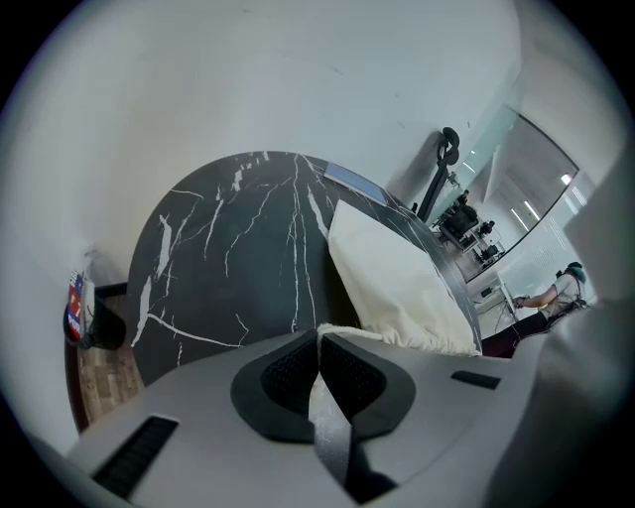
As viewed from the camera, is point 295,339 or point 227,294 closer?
point 295,339

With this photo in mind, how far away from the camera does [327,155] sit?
1.656ft

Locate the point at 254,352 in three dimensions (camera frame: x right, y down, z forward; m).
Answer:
(-0.033, 0.052, 0.068)

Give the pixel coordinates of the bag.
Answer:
[392,279]

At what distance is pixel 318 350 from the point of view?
0.098 m

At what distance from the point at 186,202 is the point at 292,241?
0.532 feet

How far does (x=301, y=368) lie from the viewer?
80 millimetres

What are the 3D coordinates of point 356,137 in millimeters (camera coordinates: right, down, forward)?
(159, -461, 482)

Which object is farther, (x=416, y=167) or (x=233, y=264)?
(x=416, y=167)

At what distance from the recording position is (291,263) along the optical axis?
0.172 m

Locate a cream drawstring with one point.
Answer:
(355, 332)

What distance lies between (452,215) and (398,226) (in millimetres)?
3336

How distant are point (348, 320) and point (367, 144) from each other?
0.680 meters

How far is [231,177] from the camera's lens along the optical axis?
234mm

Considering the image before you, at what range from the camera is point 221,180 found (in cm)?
21.9

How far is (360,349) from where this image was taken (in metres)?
0.074

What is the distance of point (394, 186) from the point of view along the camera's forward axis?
2.761 feet

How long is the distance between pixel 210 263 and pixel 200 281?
0.071 ft

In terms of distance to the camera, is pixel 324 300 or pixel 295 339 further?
pixel 324 300
